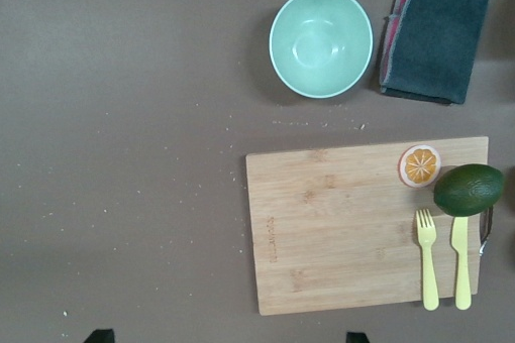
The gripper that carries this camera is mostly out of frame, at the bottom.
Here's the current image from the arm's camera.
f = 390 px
Q: Give me the fingertip distance to the blue bowl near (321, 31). (Unit: cm) Format: JSON
A: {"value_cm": 42.1}
Q: Tell me which way, left or right, the TCP should go for the cutting board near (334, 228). Format: JSON
A: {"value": "right"}
Q: Say the depth of the cutting board. (Unit: cm) Format: JSON
A: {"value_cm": 54.5}
